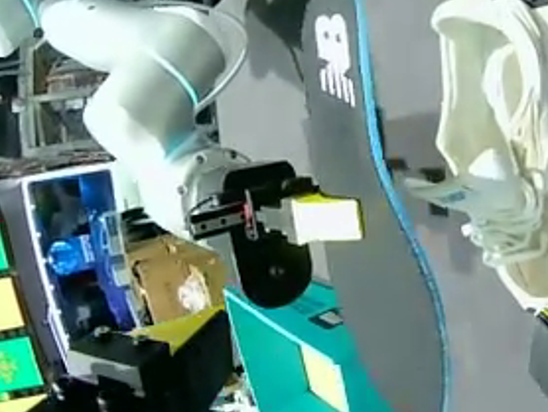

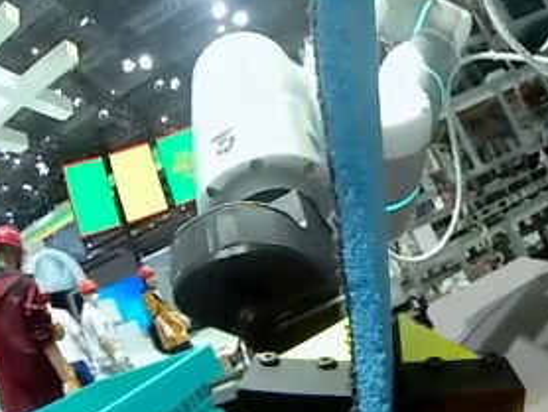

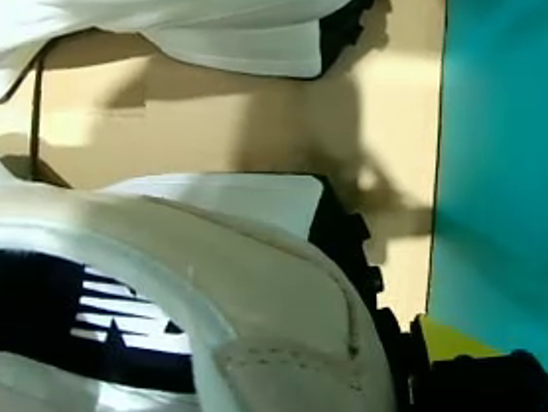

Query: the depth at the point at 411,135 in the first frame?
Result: Roughly 47.1 cm.
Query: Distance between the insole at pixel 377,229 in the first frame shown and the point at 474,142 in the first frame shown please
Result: Roughly 16.8 cm.
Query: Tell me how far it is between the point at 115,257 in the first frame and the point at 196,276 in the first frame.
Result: Roughly 261.7 cm.
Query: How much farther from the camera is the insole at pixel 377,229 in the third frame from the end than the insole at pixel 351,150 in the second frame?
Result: 15.3 cm.
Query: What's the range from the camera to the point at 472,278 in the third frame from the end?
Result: Roughly 43.0 cm.
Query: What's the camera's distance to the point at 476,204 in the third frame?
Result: Roughly 15.0 cm.
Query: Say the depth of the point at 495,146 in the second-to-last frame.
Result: Roughly 214.5 cm.
